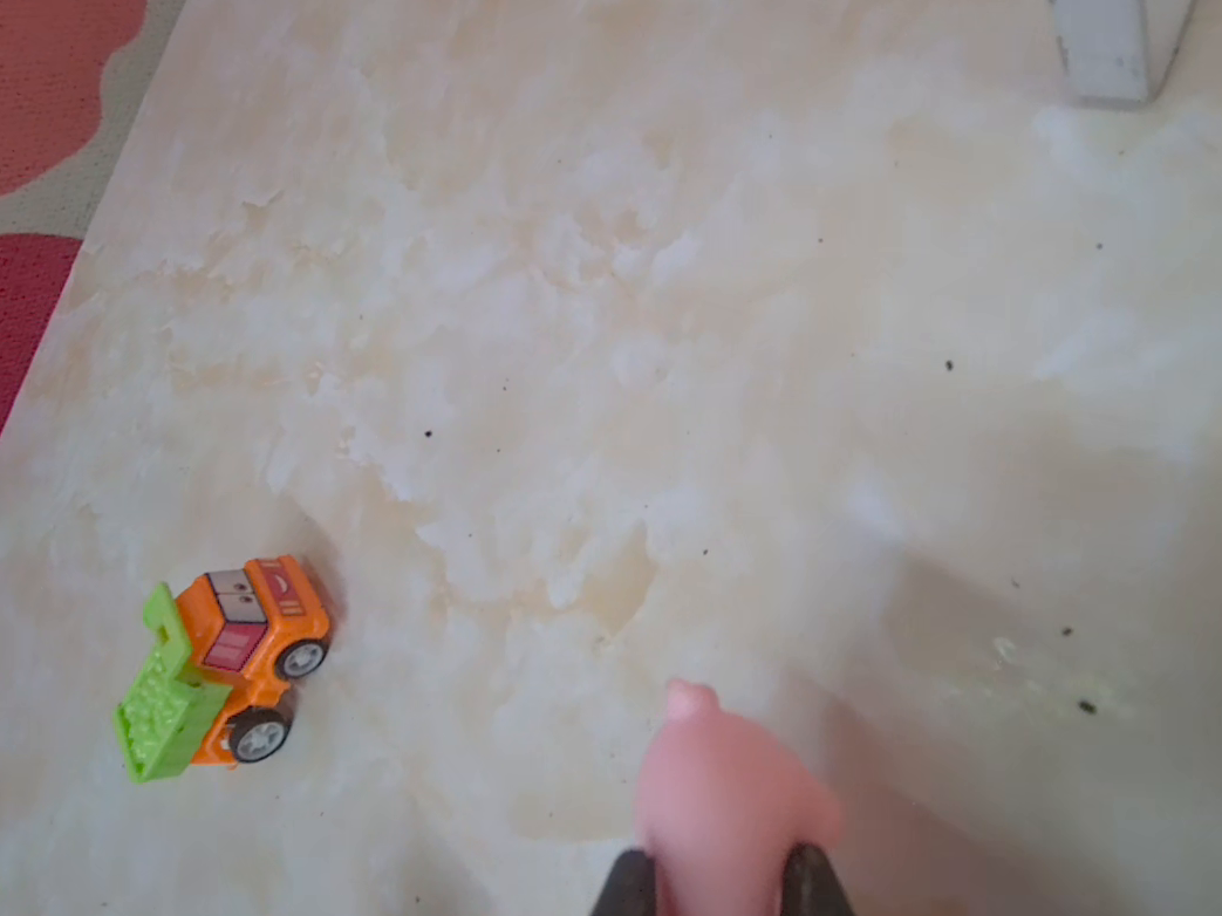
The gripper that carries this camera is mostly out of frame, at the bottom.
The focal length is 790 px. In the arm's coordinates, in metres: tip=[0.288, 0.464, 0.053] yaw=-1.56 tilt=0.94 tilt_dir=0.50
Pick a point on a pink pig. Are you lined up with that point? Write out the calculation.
Pink pig: pixel (732, 802)
Going straight down, the gripper lands at: (706, 886)
Gap right in the picture ≈ 0.007 m
Gap up in the picture ≈ 0.009 m
Picture right, in the arm's axes = (cos(yaw), sin(yaw)) = (cos(-1.56), sin(-1.56)) = (0.011, -1.000)
Picture up, in the arm's axes = (-sin(yaw), cos(yaw)) = (1.000, 0.011)
Move = gap right × picture right + gap up × picture up = 0.007 × (0.011, -1.000) + 0.009 × (1.000, 0.011) = (0.009, -0.007) m
New position = tip + move = (0.288, 0.464) + (0.009, -0.007) = (0.297, 0.457) m
Length of the move = √(0.009² + (-0.007)²) = 0.011 m
Lined up (within 0.02 m)? 0.011 < 0.02, so yes
